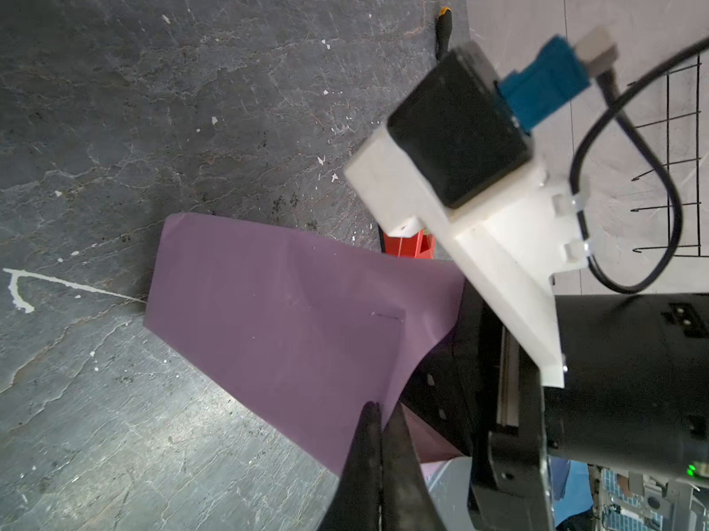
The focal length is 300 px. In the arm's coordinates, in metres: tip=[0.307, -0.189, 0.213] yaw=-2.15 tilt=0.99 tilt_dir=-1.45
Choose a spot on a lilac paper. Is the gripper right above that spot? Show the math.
Lilac paper: at (310, 321)
Where the gripper would land: (345, 410)
Error right in the image ≈ 0.001 m
Error up in the image ≈ 0.027 m
Image right, in the arm's axes = (cos(yaw), sin(yaw)) = (cos(-2.15), sin(-2.15)) = (-0.547, -0.837)
Image up, in the arm's axes = (-sin(yaw), cos(yaw)) = (0.837, -0.547)
Move = error right × image right + error up × image up = 0.001 × (-0.547, -0.837) + 0.027 × (0.837, -0.547) = (0.022, -0.016) m
Goal = tip + move = (0.307, -0.189) + (0.022, -0.016) = (0.329, -0.205) m
Distance to move = √(0.022² + (-0.016)²) = 0.027 m
Lined up (within 0.02 m)? 0.027 ≥ 0.02, so no
